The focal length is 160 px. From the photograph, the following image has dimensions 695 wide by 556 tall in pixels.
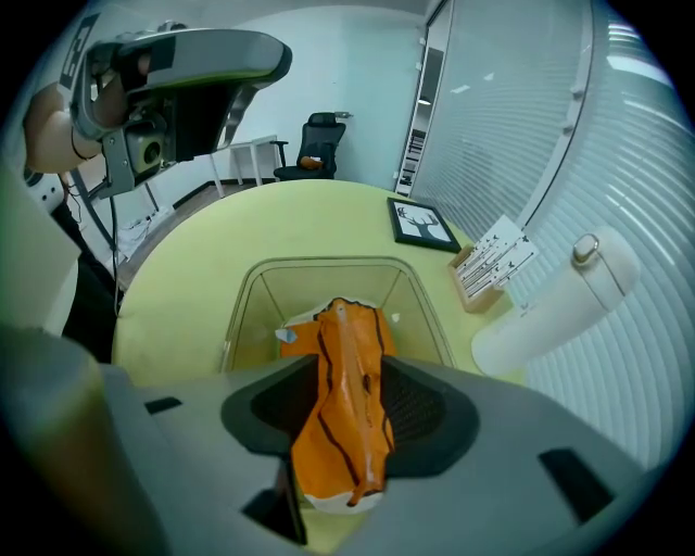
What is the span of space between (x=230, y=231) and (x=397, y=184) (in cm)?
233.6

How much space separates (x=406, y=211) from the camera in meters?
0.413

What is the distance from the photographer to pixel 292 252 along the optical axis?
0.280m

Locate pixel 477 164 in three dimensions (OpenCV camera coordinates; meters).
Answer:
(0.505, -0.434, 0.469)

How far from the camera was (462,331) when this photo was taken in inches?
8.25

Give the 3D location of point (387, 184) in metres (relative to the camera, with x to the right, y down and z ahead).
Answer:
(0.541, -1.289, 2.112)

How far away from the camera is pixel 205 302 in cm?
19.5

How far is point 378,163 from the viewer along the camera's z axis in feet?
6.187

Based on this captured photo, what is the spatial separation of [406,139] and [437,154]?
1220 millimetres

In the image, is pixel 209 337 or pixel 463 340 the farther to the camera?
pixel 463 340

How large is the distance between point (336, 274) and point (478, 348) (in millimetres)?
215

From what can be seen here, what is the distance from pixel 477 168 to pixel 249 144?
223.4 centimetres

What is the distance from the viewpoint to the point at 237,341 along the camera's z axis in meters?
0.079

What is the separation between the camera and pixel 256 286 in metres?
0.112

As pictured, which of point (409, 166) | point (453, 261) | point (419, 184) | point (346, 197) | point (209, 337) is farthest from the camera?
point (409, 166)

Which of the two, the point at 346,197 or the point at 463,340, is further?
the point at 346,197

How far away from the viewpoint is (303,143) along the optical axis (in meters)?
1.502

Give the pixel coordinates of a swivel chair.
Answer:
[320, 140]
